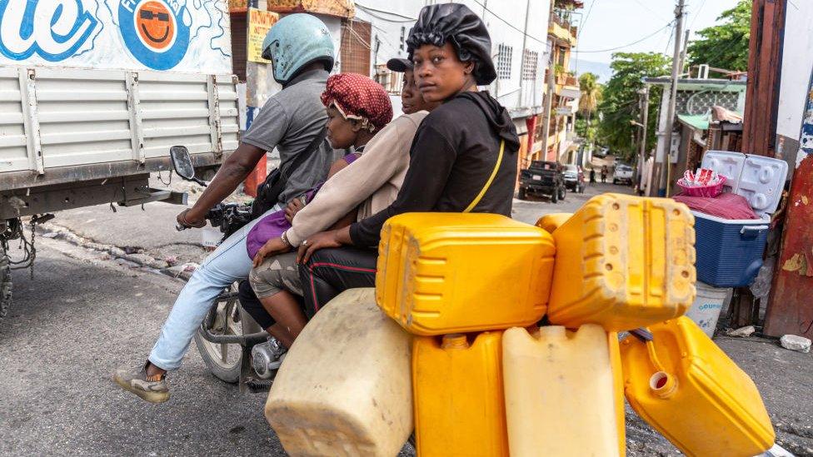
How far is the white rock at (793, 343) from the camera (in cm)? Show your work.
Opposite edges: (779, 340), (811, 346)
Physical span ≈ 25.2 cm
Apparent span = √((811 - 779)² + (346 - 340)²) = 33 px
Focal length ≈ 650 px
Depth = focal length · physical span / apparent span = 650 · 25.2 / 33 = 496.4 cm
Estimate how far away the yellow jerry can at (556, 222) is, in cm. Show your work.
Opposite edges: (535, 224), (572, 214)
Physical span ≈ 12.2 cm
Apparent span = √((572 - 535)² + (224 - 214)²) = 38 px
Depth = focal length · physical span / apparent span = 650 · 12.2 / 38 = 208.7 cm
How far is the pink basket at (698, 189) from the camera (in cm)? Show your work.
Opposite edges: (676, 185), (725, 181)
Physical span ≈ 38.8 cm
Apparent span = √((725 - 676)² + (185 - 181)²) = 49 px
Depth = focal length · physical span / apparent span = 650 · 38.8 / 49 = 514.7 cm
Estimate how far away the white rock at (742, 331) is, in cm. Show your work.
Opposite edges: (726, 334), (755, 328)
Physical span ≈ 24.3 cm
Apparent span = √((755 - 726)² + (334 - 328)²) = 30 px
Depth = focal length · physical span / apparent span = 650 · 24.3 / 30 = 526.5 cm
